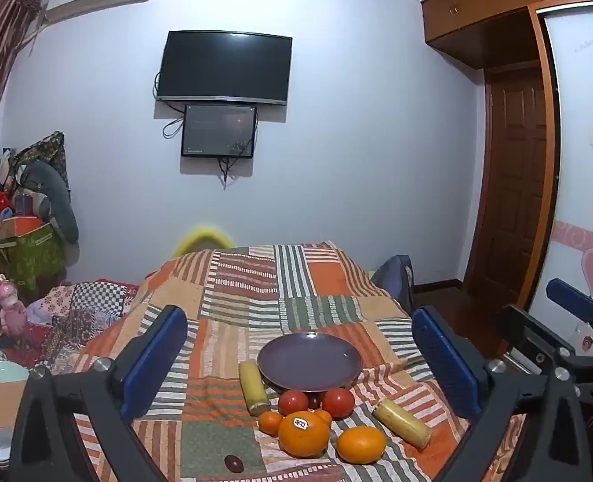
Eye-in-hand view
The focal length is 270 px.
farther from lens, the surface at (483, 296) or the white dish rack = Not found.
the surface at (389, 26) z distance from camera (m) = 1.4
